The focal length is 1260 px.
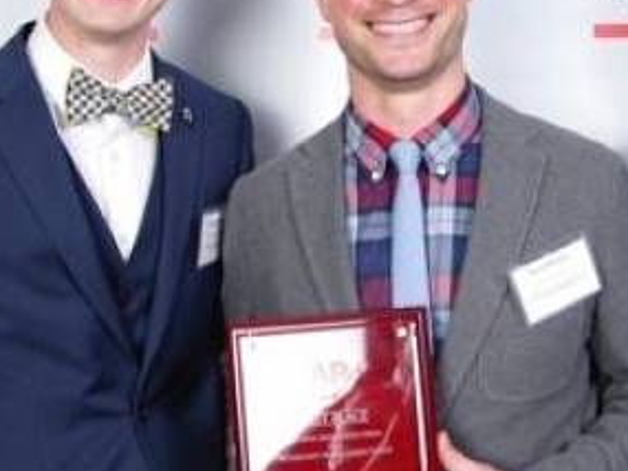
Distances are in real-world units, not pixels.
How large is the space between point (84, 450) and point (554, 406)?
59cm

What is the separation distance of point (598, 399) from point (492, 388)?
22cm

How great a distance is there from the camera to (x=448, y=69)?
1621mm

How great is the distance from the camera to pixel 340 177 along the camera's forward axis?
1.62 meters

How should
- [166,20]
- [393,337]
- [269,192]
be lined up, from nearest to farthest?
[393,337], [269,192], [166,20]

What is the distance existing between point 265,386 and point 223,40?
97 cm

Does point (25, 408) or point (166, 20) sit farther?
point (166, 20)

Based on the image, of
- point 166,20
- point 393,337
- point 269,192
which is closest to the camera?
point 393,337

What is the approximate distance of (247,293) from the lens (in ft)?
5.53

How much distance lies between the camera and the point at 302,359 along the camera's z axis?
1416 mm

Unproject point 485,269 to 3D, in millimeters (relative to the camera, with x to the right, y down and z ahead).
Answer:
(206, 41, 1503)

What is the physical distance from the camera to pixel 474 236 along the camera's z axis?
4.96ft

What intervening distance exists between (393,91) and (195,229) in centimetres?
33

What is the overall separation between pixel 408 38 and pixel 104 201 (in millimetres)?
457

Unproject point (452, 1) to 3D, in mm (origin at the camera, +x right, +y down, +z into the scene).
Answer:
(175, -295, 1588)

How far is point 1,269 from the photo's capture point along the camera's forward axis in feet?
5.21

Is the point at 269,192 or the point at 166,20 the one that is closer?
the point at 269,192

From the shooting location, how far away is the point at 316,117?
7.35 ft

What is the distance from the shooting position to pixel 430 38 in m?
1.56

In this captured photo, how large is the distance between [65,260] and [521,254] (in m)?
0.56

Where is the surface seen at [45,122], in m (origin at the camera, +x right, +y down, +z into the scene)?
(-0.34, -0.14, 1.63)

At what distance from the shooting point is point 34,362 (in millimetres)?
1595
